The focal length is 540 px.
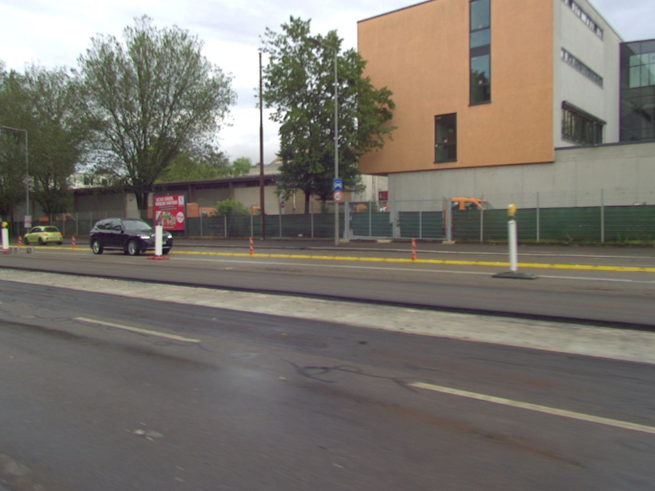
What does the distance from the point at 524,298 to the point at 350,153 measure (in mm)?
23706

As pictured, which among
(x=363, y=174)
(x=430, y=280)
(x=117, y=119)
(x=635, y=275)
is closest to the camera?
(x=430, y=280)

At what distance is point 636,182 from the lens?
27740mm

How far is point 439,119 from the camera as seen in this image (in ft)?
110

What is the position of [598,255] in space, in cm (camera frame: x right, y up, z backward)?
(1036, -34, -2228)

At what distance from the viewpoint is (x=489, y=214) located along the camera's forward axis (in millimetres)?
26583

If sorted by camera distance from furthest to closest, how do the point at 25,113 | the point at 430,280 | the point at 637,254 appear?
the point at 25,113
the point at 637,254
the point at 430,280

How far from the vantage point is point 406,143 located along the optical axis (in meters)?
34.7

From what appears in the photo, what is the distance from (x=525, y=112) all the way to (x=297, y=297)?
23991 mm

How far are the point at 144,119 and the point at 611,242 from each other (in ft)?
103

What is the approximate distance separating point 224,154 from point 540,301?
36.3m

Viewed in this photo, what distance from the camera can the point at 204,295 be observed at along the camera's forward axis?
37.3ft

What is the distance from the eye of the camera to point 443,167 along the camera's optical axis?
33.3 m

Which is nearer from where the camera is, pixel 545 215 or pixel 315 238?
pixel 545 215

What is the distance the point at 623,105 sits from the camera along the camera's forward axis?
138ft

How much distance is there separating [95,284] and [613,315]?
1202 cm

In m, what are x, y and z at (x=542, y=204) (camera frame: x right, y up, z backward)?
(11.37, 2.15, -30.31)

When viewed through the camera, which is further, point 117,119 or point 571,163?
point 117,119

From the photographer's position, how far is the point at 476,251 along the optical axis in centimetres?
2534

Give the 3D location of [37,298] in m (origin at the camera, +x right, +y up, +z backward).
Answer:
(-6.51, -1.16, -11.57)

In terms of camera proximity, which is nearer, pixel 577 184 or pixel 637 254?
pixel 637 254

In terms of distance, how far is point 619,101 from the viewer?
42602 mm

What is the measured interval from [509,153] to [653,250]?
1033 centimetres
